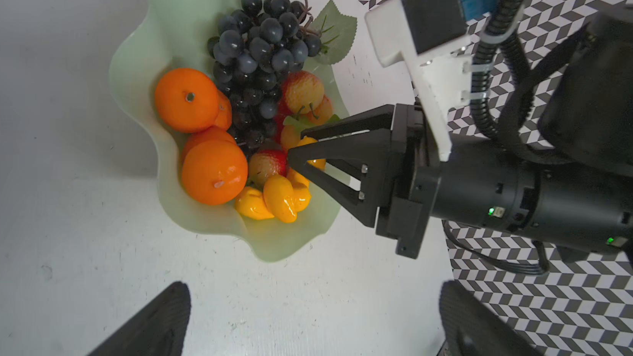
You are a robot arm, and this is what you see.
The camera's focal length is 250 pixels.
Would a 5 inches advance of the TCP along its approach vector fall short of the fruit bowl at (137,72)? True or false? False
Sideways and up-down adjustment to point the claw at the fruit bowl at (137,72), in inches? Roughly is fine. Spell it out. Four inches left, two inches up
